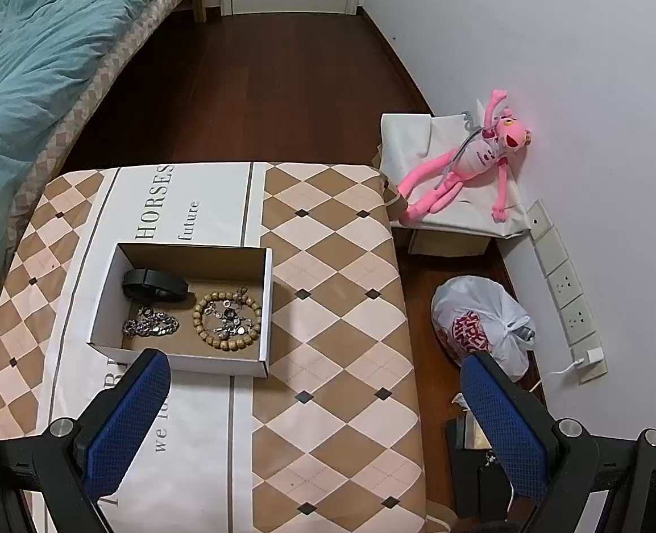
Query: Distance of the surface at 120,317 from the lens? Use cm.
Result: 34.8 cm
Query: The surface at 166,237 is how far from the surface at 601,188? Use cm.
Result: 78.0 cm
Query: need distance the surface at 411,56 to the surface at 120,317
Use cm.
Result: 156.8 cm
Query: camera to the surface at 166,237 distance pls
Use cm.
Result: 43.1 cm
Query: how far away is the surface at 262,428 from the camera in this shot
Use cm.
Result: 32.9 cm
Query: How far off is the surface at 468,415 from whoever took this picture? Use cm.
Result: 73.7 cm
